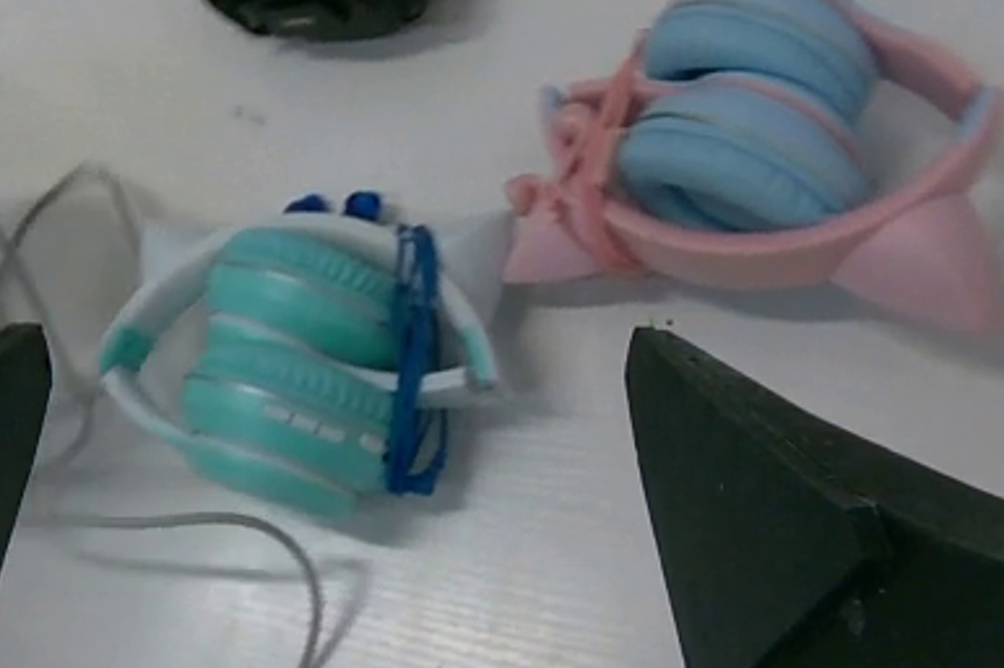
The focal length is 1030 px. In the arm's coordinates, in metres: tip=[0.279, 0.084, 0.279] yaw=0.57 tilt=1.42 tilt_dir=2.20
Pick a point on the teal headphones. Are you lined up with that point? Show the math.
Teal headphones: pixel (292, 396)
Going straight down, the gripper lands at: (638, 631)
Gap right in the picture ≈ -0.102 m
Gap up in the picture ≈ 0.075 m
Picture right, in the arm's axes = (cos(yaw), sin(yaw)) = (cos(0.57), sin(0.57)) = (0.842, 0.540)
Picture up, in the arm's axes = (-sin(yaw), cos(yaw)) = (-0.540, 0.842)
Move = gap right · picture right + gap up · picture up = -0.102 · (0.842, 0.540) + 0.075 · (-0.540, 0.842) = (-0.126, 0.008) m
Goal = tip + move = (0.279, 0.084) + (-0.126, 0.008) = (0.153, 0.092) m
Distance to move = √((-0.126)² + 0.008²) = 0.126 m
Lined up (within 0.02 m)? 0.126 ≥ 0.02, so no
